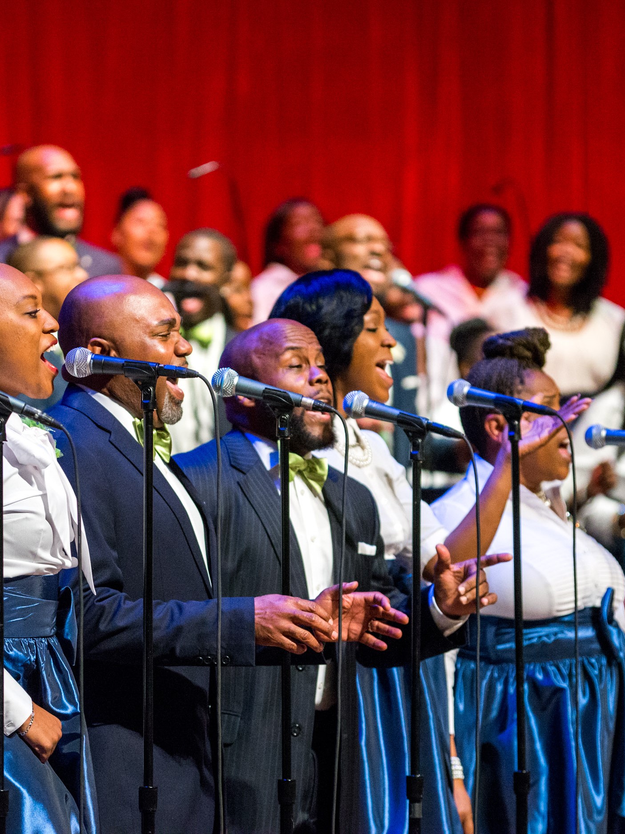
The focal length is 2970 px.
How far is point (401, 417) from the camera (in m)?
6.055
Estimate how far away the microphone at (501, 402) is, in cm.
658.6
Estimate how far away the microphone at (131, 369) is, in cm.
548.0
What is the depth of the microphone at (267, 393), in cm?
572.7
